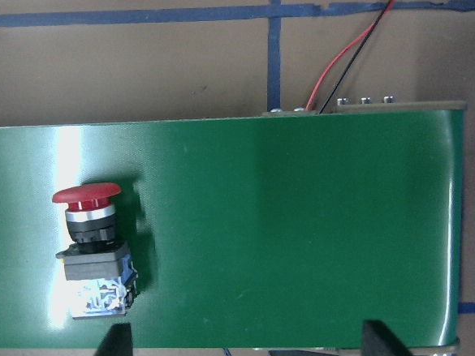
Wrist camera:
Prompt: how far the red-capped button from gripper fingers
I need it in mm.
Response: Around 124 mm

